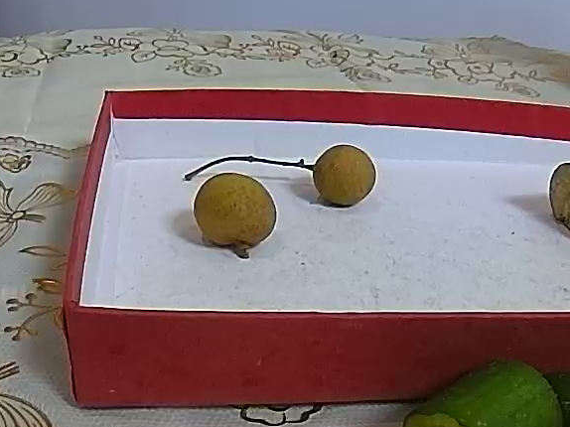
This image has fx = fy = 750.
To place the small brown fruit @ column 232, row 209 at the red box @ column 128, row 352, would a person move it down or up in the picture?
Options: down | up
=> down
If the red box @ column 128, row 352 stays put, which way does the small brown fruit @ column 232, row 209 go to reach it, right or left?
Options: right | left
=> left
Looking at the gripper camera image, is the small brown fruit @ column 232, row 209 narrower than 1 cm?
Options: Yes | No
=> No
